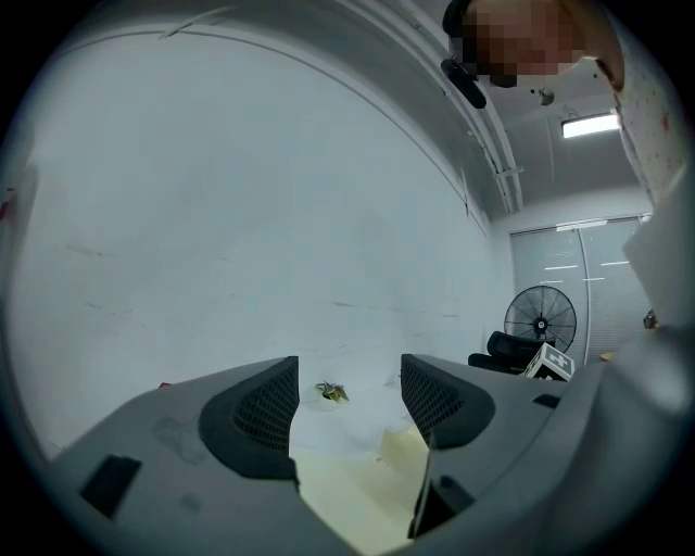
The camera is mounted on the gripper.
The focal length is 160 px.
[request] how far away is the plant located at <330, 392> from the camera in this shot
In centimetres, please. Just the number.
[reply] 37.4
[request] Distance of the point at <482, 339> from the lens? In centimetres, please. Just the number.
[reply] 142.4
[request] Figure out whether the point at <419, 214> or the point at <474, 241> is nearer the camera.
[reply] point at <419, 214>
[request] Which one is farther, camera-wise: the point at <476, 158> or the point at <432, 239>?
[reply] point at <476, 158>
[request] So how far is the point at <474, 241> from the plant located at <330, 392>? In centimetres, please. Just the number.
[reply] 172.6
